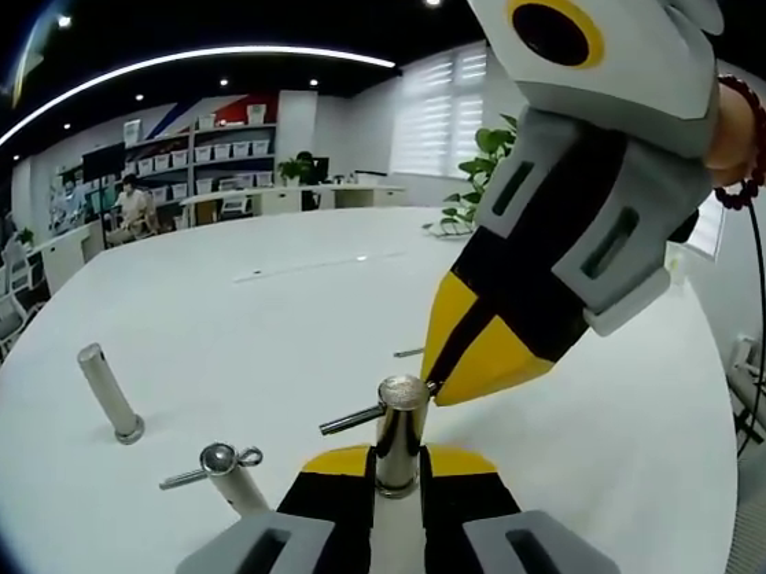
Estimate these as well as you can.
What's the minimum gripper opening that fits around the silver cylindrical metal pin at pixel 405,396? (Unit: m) Around 0.017 m, I'd say.
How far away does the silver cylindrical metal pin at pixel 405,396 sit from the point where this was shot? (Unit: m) I'd estimate 0.106 m.
